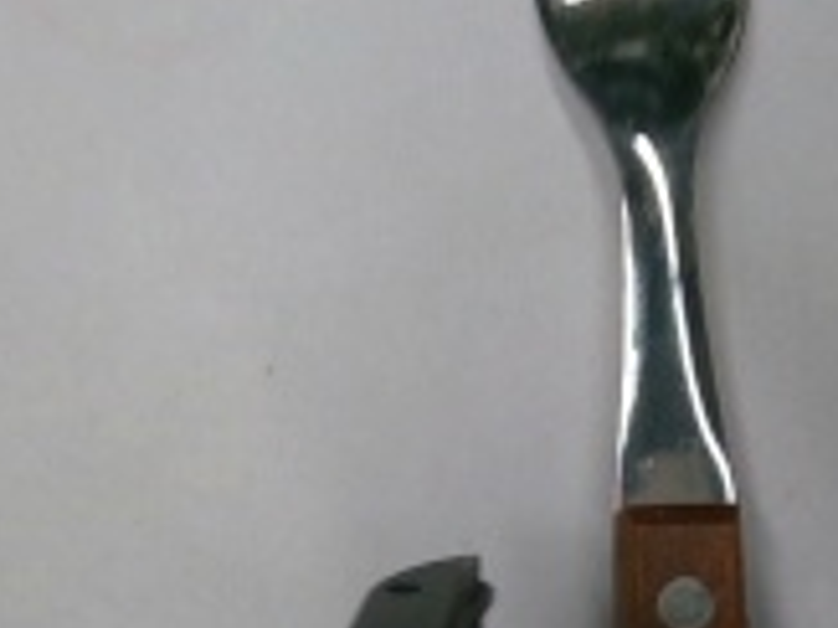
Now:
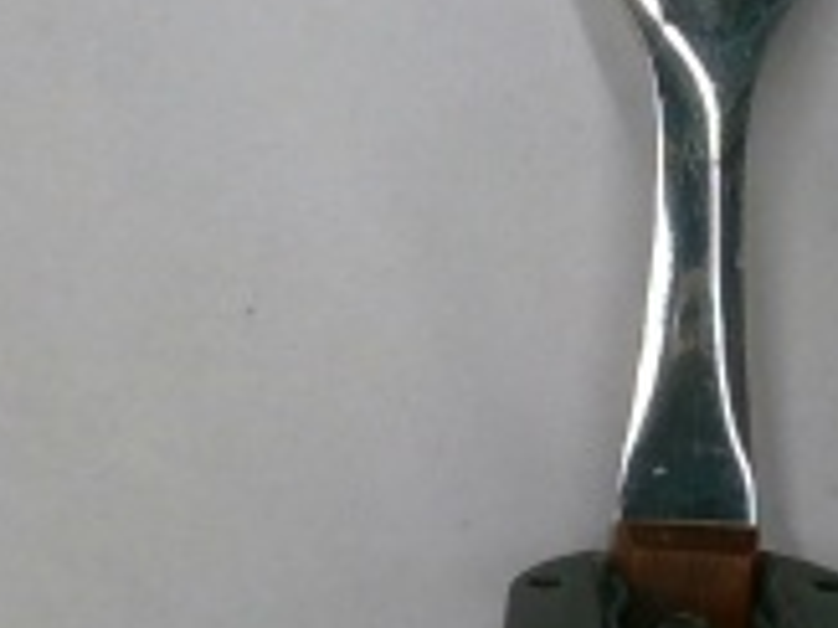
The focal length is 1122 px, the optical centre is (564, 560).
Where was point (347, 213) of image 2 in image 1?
[355, 283]
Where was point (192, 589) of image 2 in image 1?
[226, 614]
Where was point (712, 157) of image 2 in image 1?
[666, 211]
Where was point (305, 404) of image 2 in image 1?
[324, 445]
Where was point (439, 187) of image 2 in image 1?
[433, 258]
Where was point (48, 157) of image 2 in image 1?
[99, 249]
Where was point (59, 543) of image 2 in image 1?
[105, 579]
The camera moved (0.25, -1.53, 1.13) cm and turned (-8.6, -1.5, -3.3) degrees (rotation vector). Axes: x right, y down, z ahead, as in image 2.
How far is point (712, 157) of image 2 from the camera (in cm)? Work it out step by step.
Match in image 1: (666, 211)
Lens distortion: small
Without the rotation = (666, 211) rotated by (8.6, 1.5, 3.3) degrees = (729, 22)
Shift in y = 22 - 157 = -135 px
Pixels from centre = 22 - 560 = -538 px
Depth = (focal length * move down - pixels from centre * move ahead) / shift = (1122 * (-1.53) - (-538) * 1.13) / (-135) = (-1716.66 - (-607.94)) / (-135) = -1108.72 / (-135) = 8.2 cm
